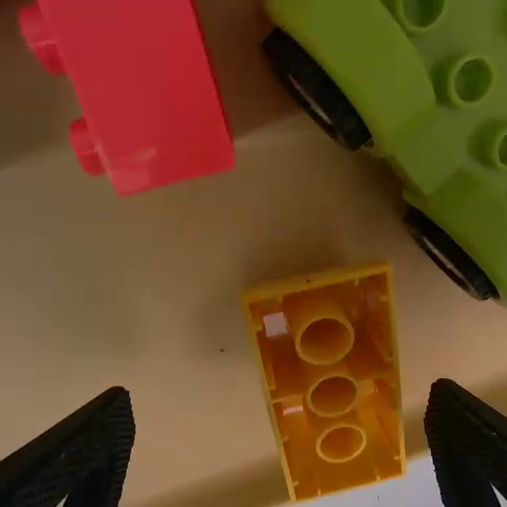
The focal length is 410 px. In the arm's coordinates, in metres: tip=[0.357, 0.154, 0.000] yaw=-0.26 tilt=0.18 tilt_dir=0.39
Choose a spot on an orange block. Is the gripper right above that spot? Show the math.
Orange block: pixel (333, 392)
Going straight down, the gripper lands at: (279, 401)
Offset right in the image: about 0.014 m
Offset up in the image: about -0.002 m
Image right, in the arm's axes = (cos(yaw), sin(yaw)) = (cos(-0.26), sin(-0.26)) = (0.966, -0.257)
Image up, in the arm's axes = (-sin(yaw), cos(yaw)) = (0.257, 0.966)
Move = offset right * image right + offset up * image up = 0.014 * (0.966, -0.257) + (-0.002) * (0.257, 0.966) = (0.013, -0.006) m
New position = tip + move = (0.357, 0.154) + (0.013, -0.006) = (0.370, 0.148) m
Length of the move = sqrt(0.013^2 + (-0.006)^2) = 0.014 m
Lined up (within 0.02 m)? 0.014 < 0.02, so yes
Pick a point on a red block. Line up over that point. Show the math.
Red block: pixel (148, 89)
Going straight down, the gripper lands at: (279, 401)
Offset right in the image: about -0.020 m
Offset up in the image: about 0.068 m
Image right, in the arm's axes = (cos(yaw), sin(yaw)) = (cos(-0.26), sin(-0.26)) = (0.966, -0.257)
Image up, in the arm's axes = (-sin(yaw), cos(yaw)) = (0.257, 0.966)
Move = offset right * image right + offset up * image up = -0.020 * (0.966, -0.257) + 0.068 * (0.257, 0.966) = (-0.002, 0.071) m
New position = tip + move = (0.357, 0.154) + (-0.002, 0.071) = (0.355, 0.225) m
Length of the move = sqrt((-0.002)^2 + 0.071^2) = 0.071 m
Already lined up (within 0.02 m)? 0.071 >= 0.02, so no
